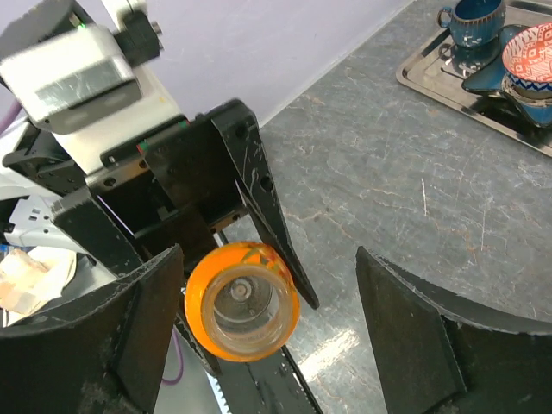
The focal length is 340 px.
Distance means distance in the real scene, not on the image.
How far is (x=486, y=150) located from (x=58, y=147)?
562 millimetres

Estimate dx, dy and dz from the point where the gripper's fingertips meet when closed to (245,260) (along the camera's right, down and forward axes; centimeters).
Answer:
(-1.3, 0.6, 1.9)

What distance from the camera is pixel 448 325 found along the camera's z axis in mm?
71

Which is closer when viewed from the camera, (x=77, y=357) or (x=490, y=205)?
(x=77, y=357)

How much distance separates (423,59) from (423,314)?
699mm

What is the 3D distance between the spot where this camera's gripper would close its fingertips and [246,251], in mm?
28

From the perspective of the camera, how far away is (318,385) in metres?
0.466

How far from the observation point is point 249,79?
75.3 cm

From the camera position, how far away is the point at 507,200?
0.472m

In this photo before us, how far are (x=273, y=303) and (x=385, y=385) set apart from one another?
7.9 cm

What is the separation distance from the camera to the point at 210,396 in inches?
20.66

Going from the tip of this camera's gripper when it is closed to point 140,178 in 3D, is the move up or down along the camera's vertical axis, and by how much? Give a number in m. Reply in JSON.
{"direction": "up", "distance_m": 0.037}

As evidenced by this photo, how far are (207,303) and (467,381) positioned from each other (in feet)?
0.403

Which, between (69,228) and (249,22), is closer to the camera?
(69,228)

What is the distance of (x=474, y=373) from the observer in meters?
0.062

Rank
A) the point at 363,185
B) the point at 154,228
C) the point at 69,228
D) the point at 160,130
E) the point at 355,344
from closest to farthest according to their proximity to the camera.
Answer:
the point at 69,228
the point at 160,130
the point at 154,228
the point at 355,344
the point at 363,185

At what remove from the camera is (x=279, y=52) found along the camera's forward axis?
29.35 inches

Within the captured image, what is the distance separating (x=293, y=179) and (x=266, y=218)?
1.527 ft

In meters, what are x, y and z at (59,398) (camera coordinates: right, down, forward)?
(-0.041, 0.037, 0.064)

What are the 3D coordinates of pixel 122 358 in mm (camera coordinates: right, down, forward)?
(-40, 40, 88)

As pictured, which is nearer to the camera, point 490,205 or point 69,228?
point 69,228

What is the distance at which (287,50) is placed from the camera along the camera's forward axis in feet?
2.471

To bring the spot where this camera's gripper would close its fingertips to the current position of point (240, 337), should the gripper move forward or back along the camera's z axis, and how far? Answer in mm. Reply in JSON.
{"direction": "forward", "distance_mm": 24}

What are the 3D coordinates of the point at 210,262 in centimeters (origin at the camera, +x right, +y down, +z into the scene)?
(-3.3, 2.8, 17.4)

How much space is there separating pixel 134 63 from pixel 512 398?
0.524ft

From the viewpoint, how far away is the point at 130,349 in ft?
0.305

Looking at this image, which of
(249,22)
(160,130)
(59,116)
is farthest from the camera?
(249,22)
